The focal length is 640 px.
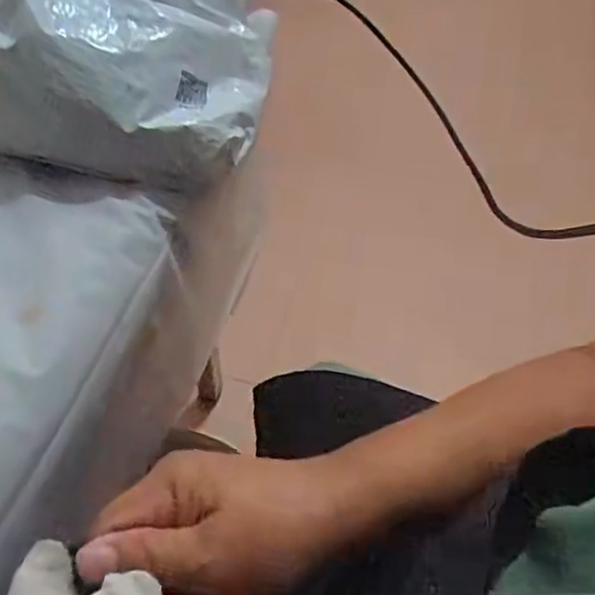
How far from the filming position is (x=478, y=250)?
1.003m

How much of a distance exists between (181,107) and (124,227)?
10.5 centimetres

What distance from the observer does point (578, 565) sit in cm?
23.6

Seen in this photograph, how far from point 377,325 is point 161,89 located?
0.750 metres

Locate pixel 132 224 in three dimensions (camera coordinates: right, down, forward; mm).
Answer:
(-122, -55, 462)

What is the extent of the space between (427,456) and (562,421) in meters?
0.062

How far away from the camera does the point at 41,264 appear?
0.435 m

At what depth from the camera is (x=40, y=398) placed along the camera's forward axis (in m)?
0.375

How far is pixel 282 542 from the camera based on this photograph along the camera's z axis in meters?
0.257

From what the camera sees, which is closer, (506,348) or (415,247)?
(415,247)

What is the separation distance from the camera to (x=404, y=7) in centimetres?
55.3

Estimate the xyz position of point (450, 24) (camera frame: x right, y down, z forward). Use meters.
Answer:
(0.143, -0.257, 0.586)

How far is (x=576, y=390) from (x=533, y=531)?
0.296ft

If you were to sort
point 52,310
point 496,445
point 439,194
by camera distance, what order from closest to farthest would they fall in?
point 496,445
point 52,310
point 439,194

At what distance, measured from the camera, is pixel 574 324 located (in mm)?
1082

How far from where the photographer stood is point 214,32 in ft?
1.659

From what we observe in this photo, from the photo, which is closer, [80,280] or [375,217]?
[80,280]

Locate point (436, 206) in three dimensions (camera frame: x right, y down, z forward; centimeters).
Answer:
(20.5, -13.7, 95.3)

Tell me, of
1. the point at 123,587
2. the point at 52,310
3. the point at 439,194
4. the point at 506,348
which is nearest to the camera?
the point at 123,587

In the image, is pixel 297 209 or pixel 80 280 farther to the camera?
pixel 297 209

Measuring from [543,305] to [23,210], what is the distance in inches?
33.67

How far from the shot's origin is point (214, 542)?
25.3cm
